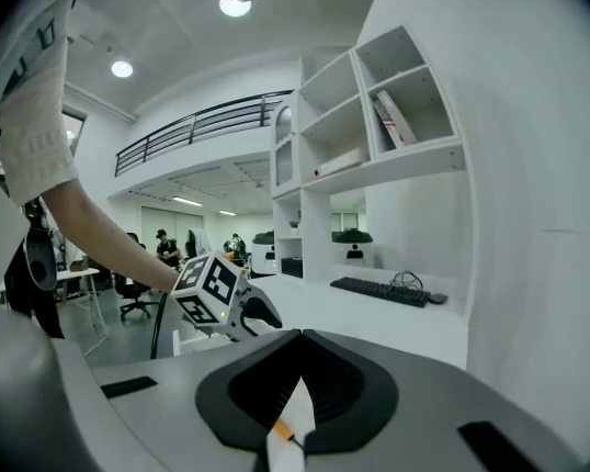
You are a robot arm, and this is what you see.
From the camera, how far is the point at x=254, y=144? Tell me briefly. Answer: Somewhere near 2.51 meters.
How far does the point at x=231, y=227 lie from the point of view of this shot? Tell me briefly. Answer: The depth is 5.73 meters.
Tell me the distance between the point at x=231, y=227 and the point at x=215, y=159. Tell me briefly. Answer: It's about 3.40 meters.
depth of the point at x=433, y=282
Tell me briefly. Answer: 0.55 meters.
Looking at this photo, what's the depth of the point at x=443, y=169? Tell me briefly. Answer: That's 0.48 meters.
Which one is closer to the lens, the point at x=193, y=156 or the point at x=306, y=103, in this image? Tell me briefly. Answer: Closer: the point at x=306, y=103
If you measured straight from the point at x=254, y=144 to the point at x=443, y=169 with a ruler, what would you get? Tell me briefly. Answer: Roughly 2.66 meters in a straight line.
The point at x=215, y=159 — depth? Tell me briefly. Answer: Depth: 2.60 meters.
